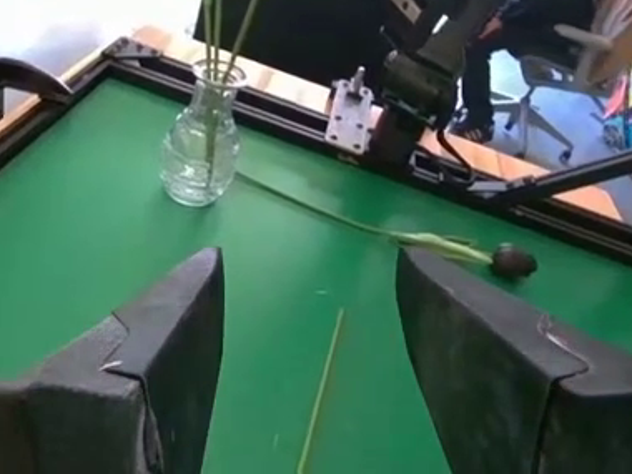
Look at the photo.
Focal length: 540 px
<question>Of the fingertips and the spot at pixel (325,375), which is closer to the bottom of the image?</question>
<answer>the spot at pixel (325,375)</answer>
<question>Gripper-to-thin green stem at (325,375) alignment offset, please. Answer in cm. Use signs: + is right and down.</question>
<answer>[3.8, 22.6]</answer>
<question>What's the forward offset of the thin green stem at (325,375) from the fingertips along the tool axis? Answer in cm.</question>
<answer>24.1</answer>
